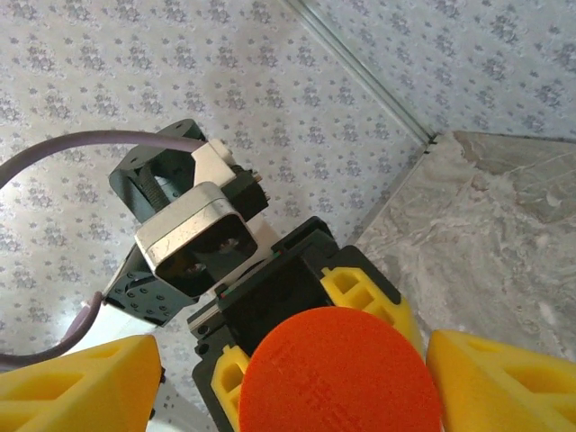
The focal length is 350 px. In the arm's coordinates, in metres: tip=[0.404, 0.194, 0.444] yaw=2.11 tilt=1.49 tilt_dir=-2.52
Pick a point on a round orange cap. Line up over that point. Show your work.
Round orange cap: at (337, 373)
Where the gripper would land: (293, 349)
Gap right in the image ≈ 0.010 m
Gap up in the image ≈ -0.009 m
Image right, in the arm's axes = (cos(yaw), sin(yaw)) = (cos(2.11), sin(2.11)) = (-0.513, 0.858)
Image up, in the arm's axes = (-sin(yaw), cos(yaw)) = (-0.858, -0.513)
Move = gap right × image right + gap up × image up = 0.010 × (-0.513, 0.858) + (-0.009) × (-0.858, -0.513) = (0.003, 0.013) m
New position = tip + move = (0.404, 0.194) + (0.003, 0.013) = (0.407, 0.207) m
Distance to move = √(0.003² + 0.013²) = 0.013 m
Lined up before moving (within 0.02 m)? 0.013 < 0.02, so yes
